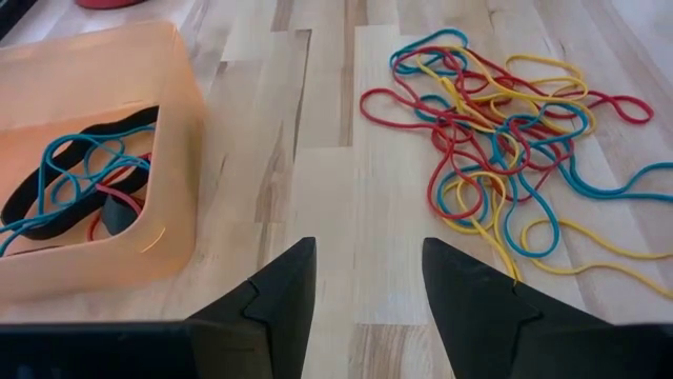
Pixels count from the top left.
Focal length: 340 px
### Let me know the depth of pixel x=288, y=136.
A: 13.4 centimeters
B: 9.4 centimeters
C: 27.0 centimeters
D: 19.0 centimeters
C

### Report the point-to-point distance between pixel x=302, y=43 and pixel x=256, y=104.
A: 3.1 centimeters
B: 8.7 centimeters
C: 5.2 centimeters
B

### What is the distance between the camera and pixel x=330, y=28?
A: 58.5 centimeters
B: 34.0 centimeters
B

### Depth to pixel x=20, y=288, please.
A: 38.6 centimeters
B: 19.5 centimeters
C: 9.8 centimeters
D: 4.9 centimeters
B

### What is the distance between the camera and pixel x=256, y=104?
A: 29.2 centimeters
B: 11.2 centimeters
C: 18.1 centimeters
D: 47.2 centimeters
A

